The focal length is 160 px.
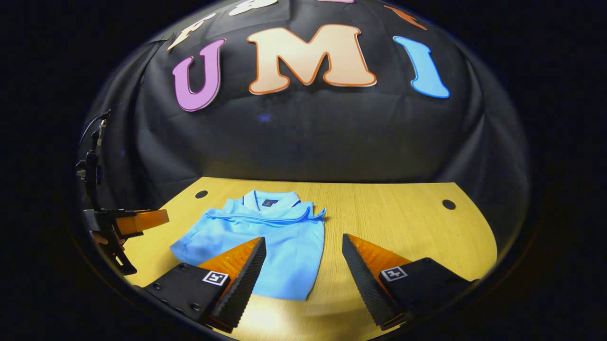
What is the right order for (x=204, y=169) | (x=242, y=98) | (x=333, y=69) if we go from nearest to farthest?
1. (x=333, y=69)
2. (x=242, y=98)
3. (x=204, y=169)

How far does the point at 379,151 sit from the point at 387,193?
14.2 cm

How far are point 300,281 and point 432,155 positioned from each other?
551 millimetres

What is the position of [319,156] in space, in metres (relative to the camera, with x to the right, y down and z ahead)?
(0.048, -0.062, 0.444)

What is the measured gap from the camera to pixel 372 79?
1.028 feet

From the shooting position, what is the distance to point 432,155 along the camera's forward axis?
37.4cm

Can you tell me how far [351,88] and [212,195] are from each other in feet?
1.87

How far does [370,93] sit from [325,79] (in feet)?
0.44

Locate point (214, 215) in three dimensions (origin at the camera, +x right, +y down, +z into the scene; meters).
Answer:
(-0.236, 0.123, 0.336)

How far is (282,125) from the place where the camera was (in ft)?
1.35

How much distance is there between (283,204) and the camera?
374mm

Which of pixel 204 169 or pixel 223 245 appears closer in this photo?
pixel 223 245

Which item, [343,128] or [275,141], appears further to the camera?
[275,141]

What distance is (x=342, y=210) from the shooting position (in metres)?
0.34

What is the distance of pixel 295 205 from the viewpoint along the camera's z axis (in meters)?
0.37

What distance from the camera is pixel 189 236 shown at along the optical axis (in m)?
0.27

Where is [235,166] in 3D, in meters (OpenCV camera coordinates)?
(-0.242, -0.034, 0.502)

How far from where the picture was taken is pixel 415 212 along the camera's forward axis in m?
0.28

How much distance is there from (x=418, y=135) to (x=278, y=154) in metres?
0.46

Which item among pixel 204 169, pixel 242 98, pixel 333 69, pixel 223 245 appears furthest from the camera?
pixel 204 169

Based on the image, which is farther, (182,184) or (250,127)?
(182,184)

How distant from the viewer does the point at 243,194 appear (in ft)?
1.44

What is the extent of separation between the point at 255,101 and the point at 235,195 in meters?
0.33
